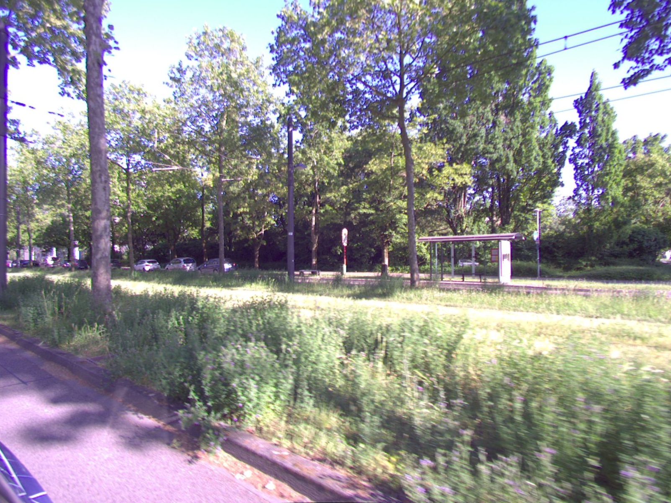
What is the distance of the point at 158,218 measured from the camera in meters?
44.3

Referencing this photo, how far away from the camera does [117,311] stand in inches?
303

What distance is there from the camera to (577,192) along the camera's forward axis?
1213 inches

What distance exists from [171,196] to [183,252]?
64.7ft

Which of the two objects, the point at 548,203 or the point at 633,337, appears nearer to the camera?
the point at 633,337

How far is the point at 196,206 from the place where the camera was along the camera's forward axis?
41.5 m

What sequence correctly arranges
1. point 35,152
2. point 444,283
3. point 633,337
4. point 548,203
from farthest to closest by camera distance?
point 35,152 → point 548,203 → point 444,283 → point 633,337

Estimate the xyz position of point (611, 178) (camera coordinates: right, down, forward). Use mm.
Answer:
(18887, -4848, 28650)

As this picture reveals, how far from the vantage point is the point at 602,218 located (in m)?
30.8

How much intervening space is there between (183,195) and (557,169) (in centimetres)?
3355

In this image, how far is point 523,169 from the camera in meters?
35.4

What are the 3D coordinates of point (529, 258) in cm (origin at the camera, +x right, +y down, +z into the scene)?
(1547, 56, 3335)

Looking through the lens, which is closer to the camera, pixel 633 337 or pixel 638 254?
pixel 633 337

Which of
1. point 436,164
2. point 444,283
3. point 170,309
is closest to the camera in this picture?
point 170,309

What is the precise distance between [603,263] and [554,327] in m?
28.7

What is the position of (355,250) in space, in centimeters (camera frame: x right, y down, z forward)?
(190, -4, 3974)

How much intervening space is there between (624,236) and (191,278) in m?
29.4

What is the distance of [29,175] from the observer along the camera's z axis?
47689mm

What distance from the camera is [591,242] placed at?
101ft

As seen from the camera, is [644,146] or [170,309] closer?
[170,309]

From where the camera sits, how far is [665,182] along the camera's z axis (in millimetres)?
34884

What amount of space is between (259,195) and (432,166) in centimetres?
1774

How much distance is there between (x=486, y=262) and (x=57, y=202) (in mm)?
42991
